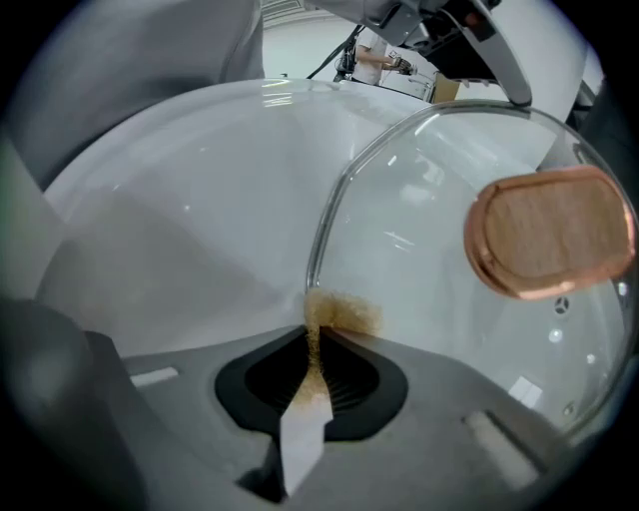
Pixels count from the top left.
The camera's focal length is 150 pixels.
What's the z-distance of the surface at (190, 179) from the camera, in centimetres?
11.7 centimetres

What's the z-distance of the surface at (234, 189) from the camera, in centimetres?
13.6 centimetres

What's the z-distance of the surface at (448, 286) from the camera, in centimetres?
15.6 centimetres

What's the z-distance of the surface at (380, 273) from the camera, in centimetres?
16.1 centimetres

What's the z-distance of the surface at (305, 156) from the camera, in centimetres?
15.6 centimetres

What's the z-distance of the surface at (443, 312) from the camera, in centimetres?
14.6 centimetres

